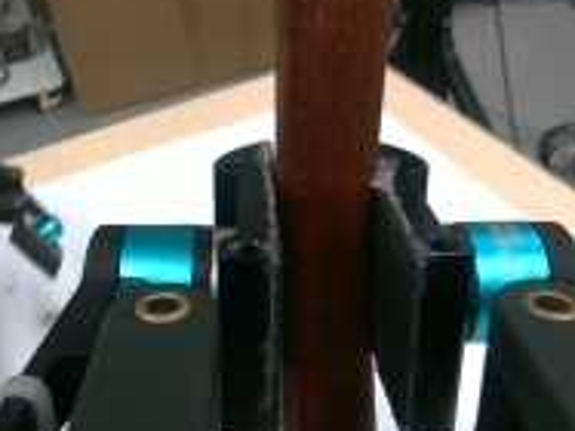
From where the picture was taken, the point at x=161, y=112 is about 70.1 cm away.
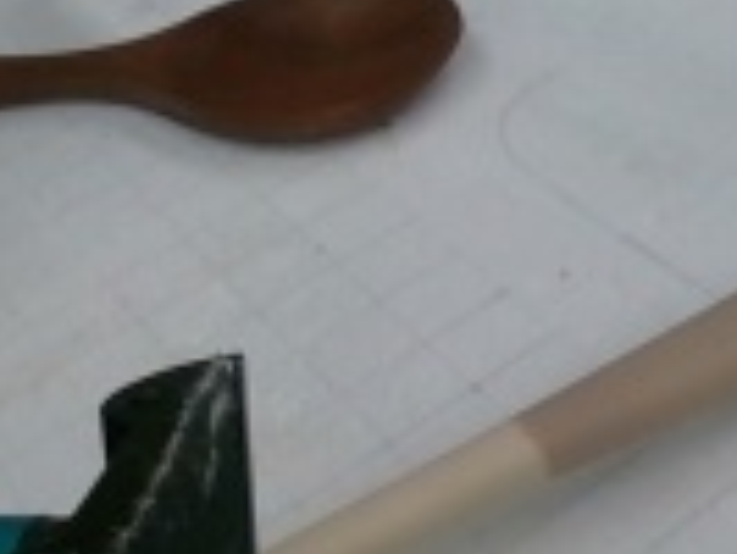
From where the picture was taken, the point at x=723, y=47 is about 34.1 cm away.
